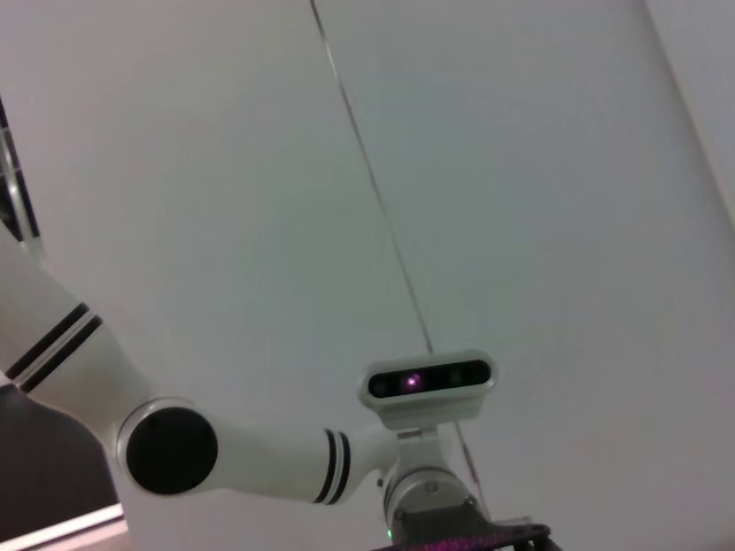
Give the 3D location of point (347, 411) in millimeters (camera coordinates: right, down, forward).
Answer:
(-34, 162, 836)

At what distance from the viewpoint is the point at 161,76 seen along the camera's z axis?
2.875ft

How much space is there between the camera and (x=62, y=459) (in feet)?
9.037

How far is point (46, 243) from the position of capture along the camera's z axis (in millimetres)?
841

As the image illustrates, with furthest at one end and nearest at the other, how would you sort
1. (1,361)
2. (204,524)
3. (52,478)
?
1. (52,478)
2. (204,524)
3. (1,361)

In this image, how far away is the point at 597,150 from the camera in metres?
0.880

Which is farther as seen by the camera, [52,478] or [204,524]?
[52,478]

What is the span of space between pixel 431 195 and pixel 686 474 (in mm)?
452

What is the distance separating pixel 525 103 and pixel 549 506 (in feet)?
1.625

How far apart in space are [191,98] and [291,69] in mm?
130

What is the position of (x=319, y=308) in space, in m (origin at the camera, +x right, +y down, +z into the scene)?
(-0.068, 0.038, 0.848)

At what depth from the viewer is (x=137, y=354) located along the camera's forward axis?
2.731ft

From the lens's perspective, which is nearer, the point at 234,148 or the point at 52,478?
the point at 234,148

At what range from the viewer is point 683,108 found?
0.886 meters

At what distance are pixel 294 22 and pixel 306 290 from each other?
1.131ft

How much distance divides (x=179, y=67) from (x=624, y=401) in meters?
0.686

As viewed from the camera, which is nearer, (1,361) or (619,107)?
(1,361)

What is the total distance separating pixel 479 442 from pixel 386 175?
0.347 meters

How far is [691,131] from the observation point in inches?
34.72

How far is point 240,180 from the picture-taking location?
86.3cm

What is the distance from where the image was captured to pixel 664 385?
85.0 centimetres

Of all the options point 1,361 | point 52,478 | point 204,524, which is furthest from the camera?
point 52,478

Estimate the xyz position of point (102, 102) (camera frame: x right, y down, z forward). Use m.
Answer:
(-0.338, -0.217, 0.869)
